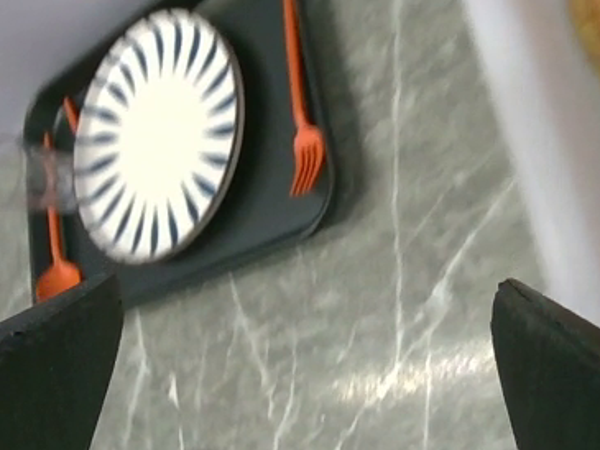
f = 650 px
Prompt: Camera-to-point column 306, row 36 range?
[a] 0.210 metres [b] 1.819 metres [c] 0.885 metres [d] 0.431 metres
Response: d

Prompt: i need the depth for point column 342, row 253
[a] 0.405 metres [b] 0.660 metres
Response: a

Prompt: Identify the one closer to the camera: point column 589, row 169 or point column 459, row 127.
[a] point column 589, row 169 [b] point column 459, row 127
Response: a

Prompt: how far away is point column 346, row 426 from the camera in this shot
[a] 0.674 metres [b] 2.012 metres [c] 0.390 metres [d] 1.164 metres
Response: c

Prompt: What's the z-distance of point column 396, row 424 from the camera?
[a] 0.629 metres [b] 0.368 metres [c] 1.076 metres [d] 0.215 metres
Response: b

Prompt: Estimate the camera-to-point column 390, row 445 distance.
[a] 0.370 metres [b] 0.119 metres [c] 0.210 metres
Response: a

